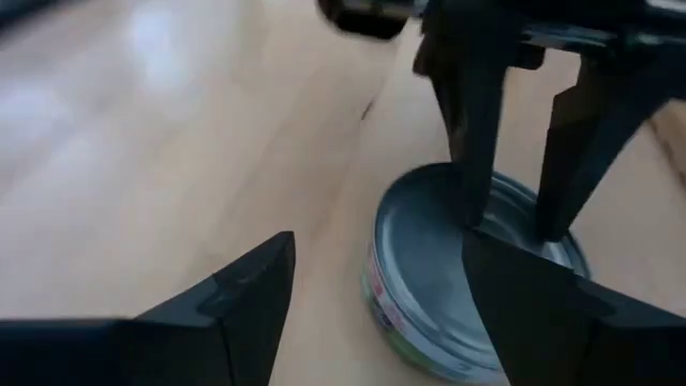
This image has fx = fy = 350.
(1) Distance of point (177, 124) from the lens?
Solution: 0.197 meters.
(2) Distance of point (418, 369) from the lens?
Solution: 0.137 meters.
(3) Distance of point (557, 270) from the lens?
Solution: 0.077 meters.
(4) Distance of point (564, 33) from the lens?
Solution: 0.131 meters.
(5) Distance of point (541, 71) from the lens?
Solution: 0.289 meters.
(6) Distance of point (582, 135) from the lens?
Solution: 0.144 meters.
